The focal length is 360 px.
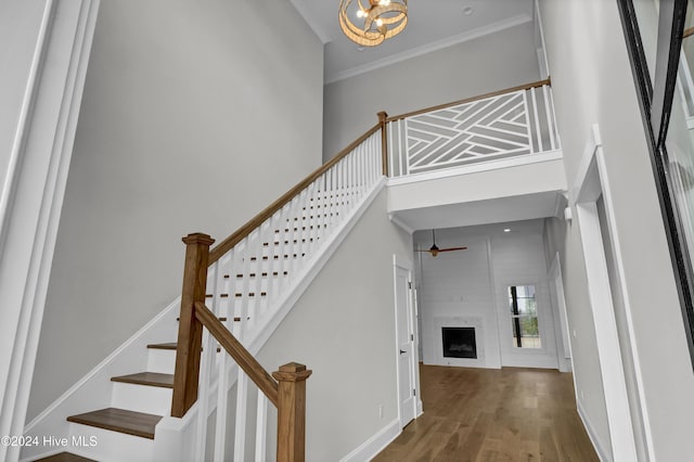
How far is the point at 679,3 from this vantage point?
66cm

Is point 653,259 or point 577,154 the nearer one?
point 653,259

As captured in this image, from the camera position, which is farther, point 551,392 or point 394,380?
point 551,392

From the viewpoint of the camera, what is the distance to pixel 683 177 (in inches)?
35.9

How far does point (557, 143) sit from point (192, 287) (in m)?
4.13

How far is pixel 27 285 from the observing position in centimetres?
71

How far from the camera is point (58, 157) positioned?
2.59 feet

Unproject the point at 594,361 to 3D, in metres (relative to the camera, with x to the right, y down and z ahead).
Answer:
(2.25, 1.19, 3.31)

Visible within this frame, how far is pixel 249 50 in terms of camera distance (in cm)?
479

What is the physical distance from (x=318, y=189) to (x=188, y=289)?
68.0 inches

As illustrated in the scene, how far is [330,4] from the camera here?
609 cm

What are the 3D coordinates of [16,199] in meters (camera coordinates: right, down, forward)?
(-0.65, -0.06, 0.72)

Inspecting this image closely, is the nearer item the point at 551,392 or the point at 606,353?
the point at 606,353

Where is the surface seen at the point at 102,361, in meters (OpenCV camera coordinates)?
(-1.79, 0.95, 2.66)

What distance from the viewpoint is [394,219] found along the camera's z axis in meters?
4.90

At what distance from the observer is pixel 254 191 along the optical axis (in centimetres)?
452

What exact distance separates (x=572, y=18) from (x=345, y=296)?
283 centimetres

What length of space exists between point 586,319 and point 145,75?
4.77m

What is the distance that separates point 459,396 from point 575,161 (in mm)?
4598

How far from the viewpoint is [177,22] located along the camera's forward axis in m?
3.73

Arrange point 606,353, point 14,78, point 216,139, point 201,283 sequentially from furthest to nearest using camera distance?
point 216,139
point 606,353
point 201,283
point 14,78

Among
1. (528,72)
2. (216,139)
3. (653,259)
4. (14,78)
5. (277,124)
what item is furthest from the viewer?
(528,72)

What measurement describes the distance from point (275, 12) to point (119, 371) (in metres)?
5.12
